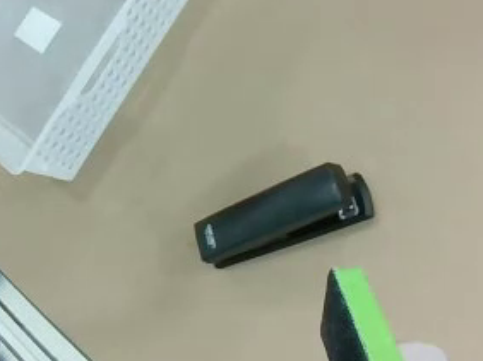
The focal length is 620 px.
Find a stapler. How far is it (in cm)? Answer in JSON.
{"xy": [286, 213], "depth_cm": 38.2}
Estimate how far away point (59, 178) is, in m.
0.54
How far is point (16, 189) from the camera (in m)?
0.56
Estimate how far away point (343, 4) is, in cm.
46.1
